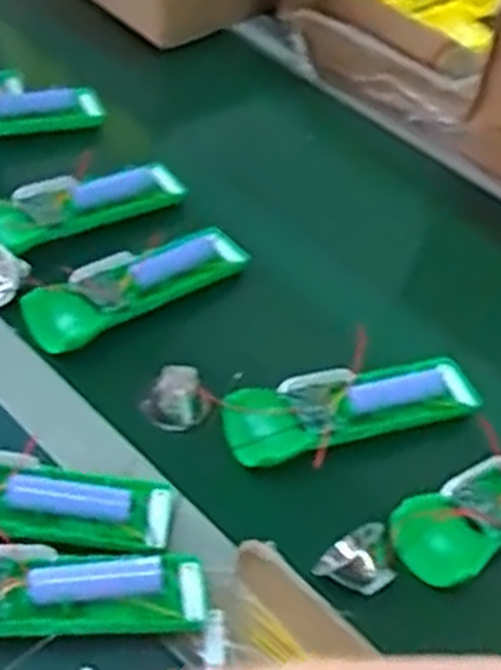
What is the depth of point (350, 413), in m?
0.57
